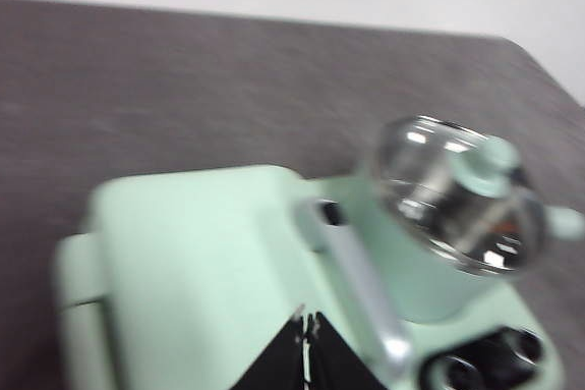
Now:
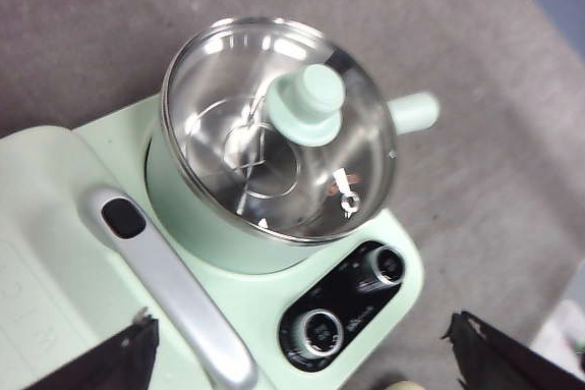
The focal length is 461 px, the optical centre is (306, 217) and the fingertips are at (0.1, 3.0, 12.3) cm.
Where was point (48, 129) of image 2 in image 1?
[278, 167]
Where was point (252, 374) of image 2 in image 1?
[408, 357]
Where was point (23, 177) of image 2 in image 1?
[258, 189]
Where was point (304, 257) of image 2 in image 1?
[454, 310]
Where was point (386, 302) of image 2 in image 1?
[524, 383]
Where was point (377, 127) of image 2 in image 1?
[525, 202]
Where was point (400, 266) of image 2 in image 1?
[539, 350]
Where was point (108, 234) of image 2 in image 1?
[316, 226]
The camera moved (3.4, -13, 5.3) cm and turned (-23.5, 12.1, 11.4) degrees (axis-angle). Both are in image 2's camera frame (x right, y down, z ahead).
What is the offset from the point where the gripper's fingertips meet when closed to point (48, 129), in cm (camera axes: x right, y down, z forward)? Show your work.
Match in image 1: (278, 167)
Lens distortion: small
Without the rotation = (278, 167) rotated by (23.5, -12.1, -11.4) degrees = (132, -33)
Disparity in y = -33 - 129 = -162 px
Pixels from centre = -33 - 217 = -250 px
Depth = (focal length × move down - pixels from centre × move ahead) / disparity = (461 × (-13) - (-250) × 5.3) / (-162) = (-5993 - (-1325)) / (-162) = -4668 / (-162) = 28.8 cm
Right of the camera ≈ -16.0 cm
Down from the camera ≈ -5.4 cm
Offset = (right, down, depth) - fingertips = (-16.0, -5.4, 28.8) - (0.1, 3.0, 12.3) = (-16.1, -8.4, 16.5) cm
Between the fingers? no
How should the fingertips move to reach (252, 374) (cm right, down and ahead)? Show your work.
Match in image 1: (408, 357)
Lens distortion: small
Without the rotation = (408, 357) rotated by (23.5, -12.1, -11.4) degrees = (312, 151)
Disparity in y = 151 - 374 = -223 px
Pixels from centre = 151 - 217 = -66 px
Depth = (focal length × move down - pixels from centre × move ahead) / disparity = (461 × (-13) - (-66) × 5.3) / (-223) = (-5993 - (-349.8)) / (-223) = -5643.2 / (-223) = 25.3 cm
Right of the camera = (x - centre x) × depth / focal length = (252 - 306) × 25.3 / 461 = -3.0 cm
Down from the camera = (y - centre y) × depth / focal length = (374 - 217) × 25.3 / 461 = 8.6 cm
Offset = (right, down, depth) - fingertips = (-3.0, 8.6, 25.3) - (0.1, 3.0, 12.3) = (-3.1, 5.6, 13.0) cm
Between the fingers? no
